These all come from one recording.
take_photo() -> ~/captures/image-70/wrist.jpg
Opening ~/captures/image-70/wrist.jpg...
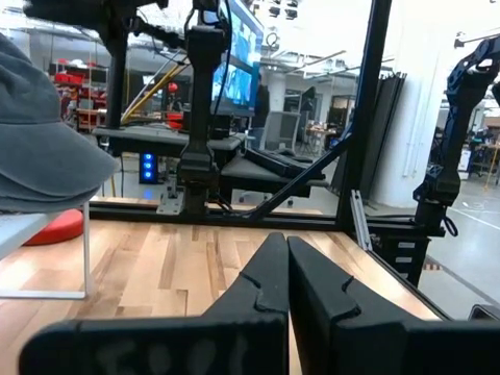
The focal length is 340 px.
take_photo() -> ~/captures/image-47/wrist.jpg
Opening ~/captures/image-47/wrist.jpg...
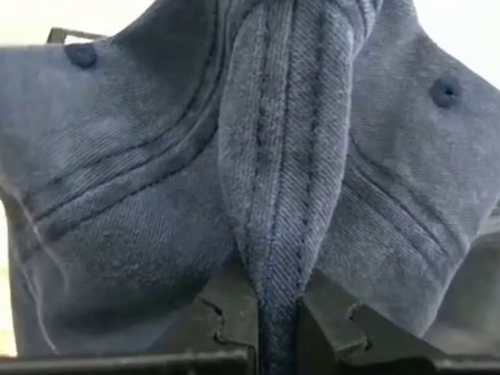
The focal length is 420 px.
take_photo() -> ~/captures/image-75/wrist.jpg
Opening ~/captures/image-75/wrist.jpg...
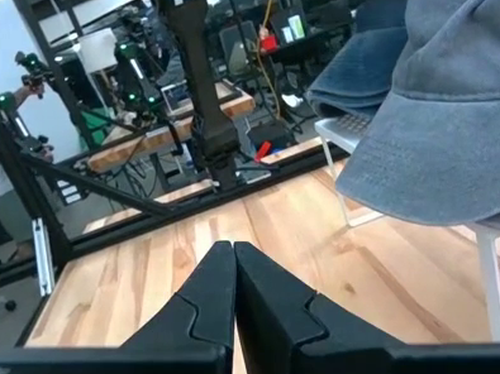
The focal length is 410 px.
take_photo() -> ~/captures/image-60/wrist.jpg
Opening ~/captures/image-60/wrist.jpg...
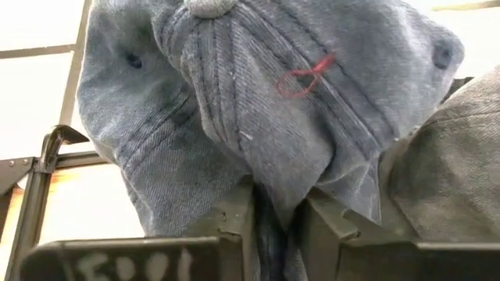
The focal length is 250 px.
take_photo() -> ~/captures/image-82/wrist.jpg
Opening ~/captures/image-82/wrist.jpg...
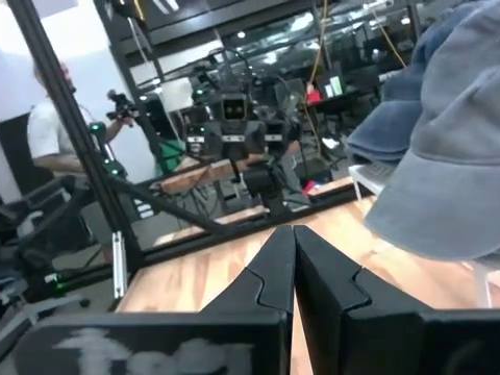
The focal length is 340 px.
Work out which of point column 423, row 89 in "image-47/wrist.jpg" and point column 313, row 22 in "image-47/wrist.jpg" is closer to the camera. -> Point column 313, row 22 in "image-47/wrist.jpg".
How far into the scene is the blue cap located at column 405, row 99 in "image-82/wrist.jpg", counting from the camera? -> 40.9 cm.
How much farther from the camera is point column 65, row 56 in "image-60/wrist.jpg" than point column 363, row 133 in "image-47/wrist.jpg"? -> 151.6 cm.
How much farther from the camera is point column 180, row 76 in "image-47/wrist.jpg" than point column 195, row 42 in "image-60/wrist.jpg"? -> 3.0 cm.
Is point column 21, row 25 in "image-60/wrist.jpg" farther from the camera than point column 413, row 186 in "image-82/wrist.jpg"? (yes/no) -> Yes.
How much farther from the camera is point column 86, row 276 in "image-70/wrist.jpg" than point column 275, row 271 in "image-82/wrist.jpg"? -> 37.5 cm.
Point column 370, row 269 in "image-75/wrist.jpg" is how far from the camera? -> 50.6 cm.
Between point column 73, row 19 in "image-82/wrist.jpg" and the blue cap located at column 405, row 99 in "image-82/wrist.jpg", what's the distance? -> 363.9 cm.
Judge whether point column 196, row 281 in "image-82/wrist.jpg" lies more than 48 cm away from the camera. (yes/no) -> Yes.
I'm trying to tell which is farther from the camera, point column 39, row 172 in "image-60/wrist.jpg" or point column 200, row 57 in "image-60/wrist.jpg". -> Point column 39, row 172 in "image-60/wrist.jpg".
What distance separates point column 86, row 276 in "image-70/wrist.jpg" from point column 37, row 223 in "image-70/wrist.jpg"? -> 17.8 cm.
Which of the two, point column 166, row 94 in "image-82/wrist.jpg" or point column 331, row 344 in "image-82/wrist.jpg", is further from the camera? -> Point column 166, row 94 in "image-82/wrist.jpg".
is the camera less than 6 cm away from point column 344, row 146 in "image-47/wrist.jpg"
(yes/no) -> No.
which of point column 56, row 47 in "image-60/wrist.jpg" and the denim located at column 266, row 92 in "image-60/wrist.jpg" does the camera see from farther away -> Point column 56, row 47 in "image-60/wrist.jpg".
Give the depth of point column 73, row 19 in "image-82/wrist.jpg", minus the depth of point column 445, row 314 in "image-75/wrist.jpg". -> 279.7 cm.
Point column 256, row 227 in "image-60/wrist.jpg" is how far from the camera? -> 8.9 cm.
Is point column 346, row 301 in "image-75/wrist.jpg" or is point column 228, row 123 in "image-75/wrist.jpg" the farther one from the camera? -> Point column 228, row 123 in "image-75/wrist.jpg".
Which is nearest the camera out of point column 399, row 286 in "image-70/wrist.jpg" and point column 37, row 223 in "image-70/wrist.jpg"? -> Point column 37, row 223 in "image-70/wrist.jpg".
